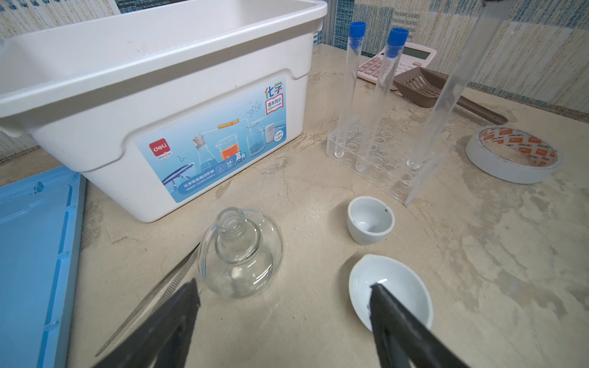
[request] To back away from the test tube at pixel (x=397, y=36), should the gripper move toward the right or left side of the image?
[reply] left
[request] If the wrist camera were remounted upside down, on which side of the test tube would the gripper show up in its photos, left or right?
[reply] right
